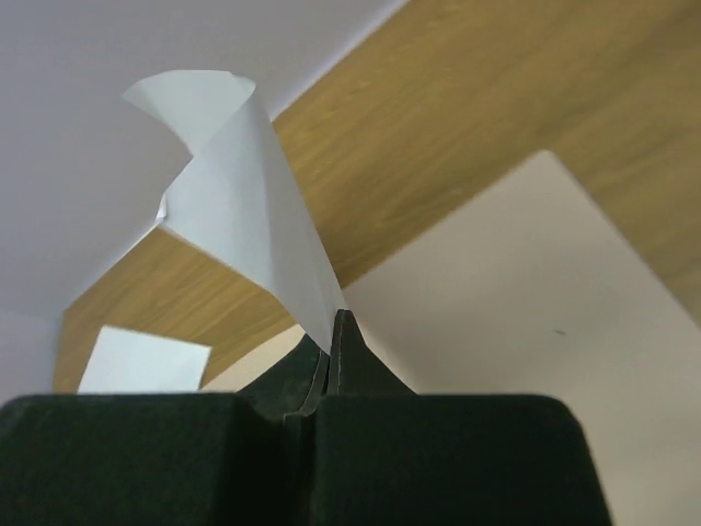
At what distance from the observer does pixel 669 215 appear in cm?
24.2

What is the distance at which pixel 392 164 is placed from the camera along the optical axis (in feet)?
1.27

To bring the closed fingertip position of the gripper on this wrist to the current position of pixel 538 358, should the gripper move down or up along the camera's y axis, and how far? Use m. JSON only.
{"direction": "down", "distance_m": 0.037}

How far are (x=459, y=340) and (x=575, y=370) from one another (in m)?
0.07

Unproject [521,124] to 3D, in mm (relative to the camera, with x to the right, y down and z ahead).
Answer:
(126, -106, 320)

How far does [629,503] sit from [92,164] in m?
0.63

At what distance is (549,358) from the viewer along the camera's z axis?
0.26 meters

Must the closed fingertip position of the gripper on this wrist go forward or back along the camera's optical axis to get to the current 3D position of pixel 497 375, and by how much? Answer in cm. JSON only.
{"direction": "forward", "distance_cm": 12.2}

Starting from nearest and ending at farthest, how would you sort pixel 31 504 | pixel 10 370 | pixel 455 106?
pixel 31 504
pixel 455 106
pixel 10 370

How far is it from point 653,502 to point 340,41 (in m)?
0.49

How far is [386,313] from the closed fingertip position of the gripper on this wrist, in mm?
194

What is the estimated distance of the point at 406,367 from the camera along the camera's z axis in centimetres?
31.3

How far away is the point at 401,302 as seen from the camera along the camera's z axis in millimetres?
334

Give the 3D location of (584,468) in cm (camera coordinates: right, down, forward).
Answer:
(1.7, 1.5, 3.1)

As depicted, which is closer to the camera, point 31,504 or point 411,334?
point 31,504

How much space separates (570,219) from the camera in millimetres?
275

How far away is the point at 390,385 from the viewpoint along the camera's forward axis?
0.09 metres

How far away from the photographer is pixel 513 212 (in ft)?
0.99

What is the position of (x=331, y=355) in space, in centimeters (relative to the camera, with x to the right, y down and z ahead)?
(-0.5, 2.1, 10.2)

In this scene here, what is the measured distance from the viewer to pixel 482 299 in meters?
0.29

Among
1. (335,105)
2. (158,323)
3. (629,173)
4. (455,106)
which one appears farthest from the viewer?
(158,323)

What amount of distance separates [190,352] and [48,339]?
1.576 ft

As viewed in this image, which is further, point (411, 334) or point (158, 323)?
point (158, 323)

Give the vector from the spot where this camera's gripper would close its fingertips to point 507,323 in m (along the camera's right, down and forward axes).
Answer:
(0.106, 0.018, 0.129)

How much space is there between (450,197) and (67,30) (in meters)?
0.41

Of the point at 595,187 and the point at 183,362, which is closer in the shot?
the point at 595,187

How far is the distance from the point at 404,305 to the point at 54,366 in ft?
2.26
